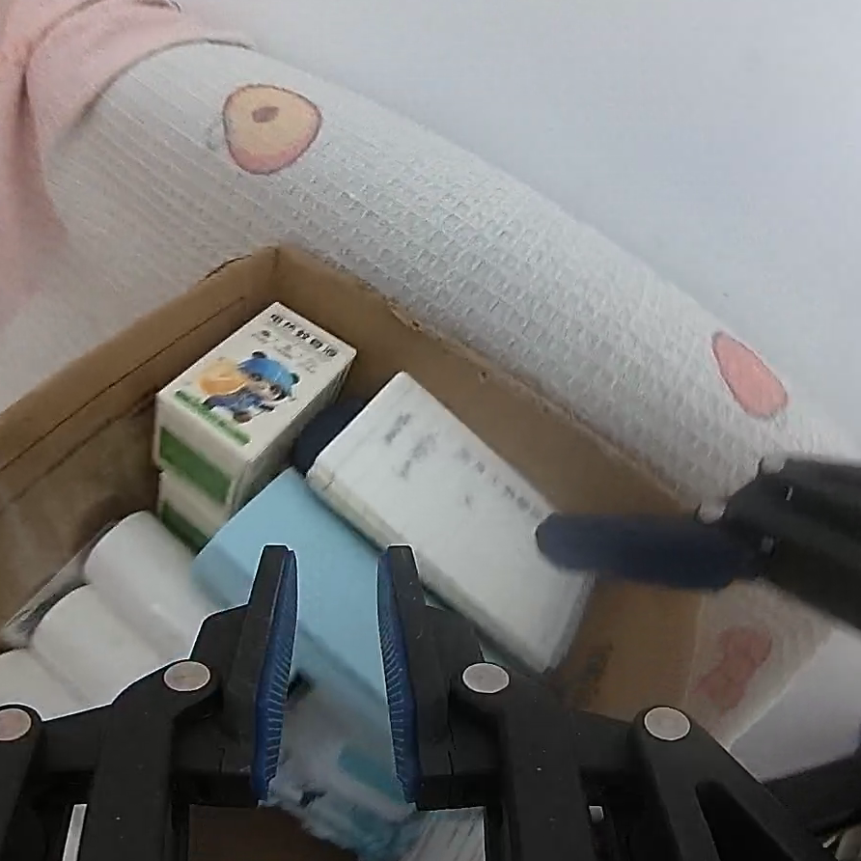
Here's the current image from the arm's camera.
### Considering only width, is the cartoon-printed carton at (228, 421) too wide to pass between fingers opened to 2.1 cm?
yes

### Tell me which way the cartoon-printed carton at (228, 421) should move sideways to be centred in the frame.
right

